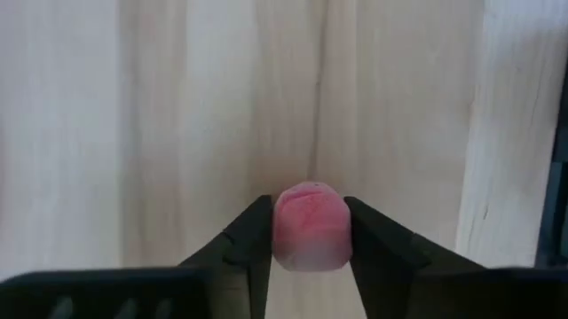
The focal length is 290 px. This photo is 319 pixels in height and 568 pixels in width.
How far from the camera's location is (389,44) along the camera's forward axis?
0.115 meters

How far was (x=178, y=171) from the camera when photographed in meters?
0.108

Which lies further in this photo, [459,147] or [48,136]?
[459,147]

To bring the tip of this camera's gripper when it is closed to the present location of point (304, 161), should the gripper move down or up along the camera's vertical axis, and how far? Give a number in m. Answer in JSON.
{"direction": "up", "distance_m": 0.019}

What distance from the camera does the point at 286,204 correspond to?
91mm

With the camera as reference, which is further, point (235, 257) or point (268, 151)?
point (268, 151)

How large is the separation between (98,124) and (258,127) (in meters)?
0.057

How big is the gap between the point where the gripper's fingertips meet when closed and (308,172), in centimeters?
1.6

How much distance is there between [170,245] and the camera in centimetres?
11.0

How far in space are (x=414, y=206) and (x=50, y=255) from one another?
0.144 m

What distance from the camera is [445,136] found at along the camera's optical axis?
0.402 ft

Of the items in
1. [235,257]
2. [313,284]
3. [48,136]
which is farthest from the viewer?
[313,284]

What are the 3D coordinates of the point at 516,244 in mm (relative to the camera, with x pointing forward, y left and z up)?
(133, -108, -39)

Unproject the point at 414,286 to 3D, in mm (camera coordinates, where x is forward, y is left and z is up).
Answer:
(59, -26, -26)

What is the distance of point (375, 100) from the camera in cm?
11.6

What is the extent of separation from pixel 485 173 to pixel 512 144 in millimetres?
18

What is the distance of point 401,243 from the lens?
0.225 feet

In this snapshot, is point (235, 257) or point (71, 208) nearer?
point (235, 257)

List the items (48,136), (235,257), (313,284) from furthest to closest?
1. (313,284)
2. (48,136)
3. (235,257)

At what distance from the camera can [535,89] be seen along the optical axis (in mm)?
127

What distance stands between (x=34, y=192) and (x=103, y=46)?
2.26 inches

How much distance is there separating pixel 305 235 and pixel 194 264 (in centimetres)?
3.7

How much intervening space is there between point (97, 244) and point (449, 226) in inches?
5.69

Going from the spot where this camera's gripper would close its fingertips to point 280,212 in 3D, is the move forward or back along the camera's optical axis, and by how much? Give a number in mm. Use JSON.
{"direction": "back", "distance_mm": 19}

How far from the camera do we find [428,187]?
0.124 metres

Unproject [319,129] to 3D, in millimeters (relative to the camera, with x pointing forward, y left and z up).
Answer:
(114, -13, 13)

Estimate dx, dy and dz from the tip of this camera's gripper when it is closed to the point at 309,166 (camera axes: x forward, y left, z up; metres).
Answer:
(0.005, 0.001, 0.017)
